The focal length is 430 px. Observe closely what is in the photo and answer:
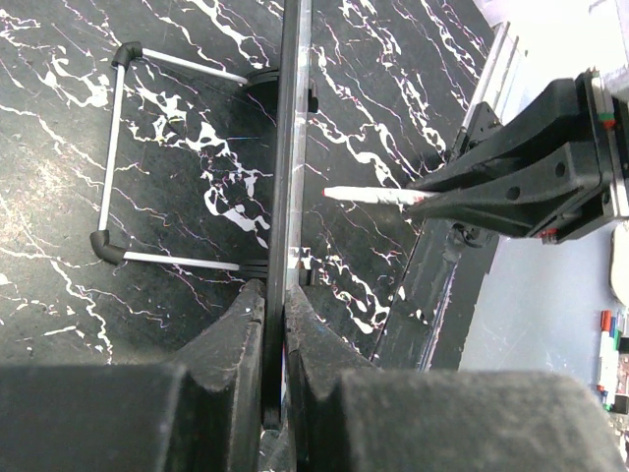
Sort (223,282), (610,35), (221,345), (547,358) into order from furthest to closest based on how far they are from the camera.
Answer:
1. (547,358)
2. (223,282)
3. (610,35)
4. (221,345)

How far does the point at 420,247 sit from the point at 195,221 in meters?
0.260

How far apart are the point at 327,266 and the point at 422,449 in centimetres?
35.4

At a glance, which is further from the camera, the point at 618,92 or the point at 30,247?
the point at 30,247

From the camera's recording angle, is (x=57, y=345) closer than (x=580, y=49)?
Yes

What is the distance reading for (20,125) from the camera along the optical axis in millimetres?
245

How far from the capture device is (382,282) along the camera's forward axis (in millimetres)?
426

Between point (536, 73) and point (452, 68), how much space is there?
248 millimetres

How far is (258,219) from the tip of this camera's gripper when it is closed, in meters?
0.202

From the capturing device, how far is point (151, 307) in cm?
27.9

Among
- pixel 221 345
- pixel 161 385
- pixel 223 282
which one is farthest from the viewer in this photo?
pixel 223 282

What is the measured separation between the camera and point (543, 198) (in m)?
0.231

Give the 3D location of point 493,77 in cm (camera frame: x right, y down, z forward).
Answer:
(25.9, -23.1, 64.0)

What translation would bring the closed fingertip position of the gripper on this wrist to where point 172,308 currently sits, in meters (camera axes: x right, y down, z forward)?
(-0.084, 0.031, 0.140)

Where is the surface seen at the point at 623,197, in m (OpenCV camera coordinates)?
(0.145, -0.018, 0.210)

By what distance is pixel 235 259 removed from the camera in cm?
32.6

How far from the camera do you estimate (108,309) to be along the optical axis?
0.262 m

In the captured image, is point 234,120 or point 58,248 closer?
point 58,248

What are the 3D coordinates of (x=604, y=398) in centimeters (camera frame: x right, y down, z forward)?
(46.1, 25.9, 70.7)

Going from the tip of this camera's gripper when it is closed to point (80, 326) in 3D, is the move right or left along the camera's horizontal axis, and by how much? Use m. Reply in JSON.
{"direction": "left", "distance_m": 0.130}

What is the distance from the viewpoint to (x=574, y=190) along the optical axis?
22.2 centimetres

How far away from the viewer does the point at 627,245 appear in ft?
2.904

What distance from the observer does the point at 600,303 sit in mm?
761

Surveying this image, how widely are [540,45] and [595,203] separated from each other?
1.913ft

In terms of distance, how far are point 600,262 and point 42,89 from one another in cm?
87.4

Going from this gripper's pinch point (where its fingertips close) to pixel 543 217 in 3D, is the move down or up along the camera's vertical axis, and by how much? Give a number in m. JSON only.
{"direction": "up", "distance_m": 0.030}

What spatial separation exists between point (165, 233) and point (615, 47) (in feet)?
0.857
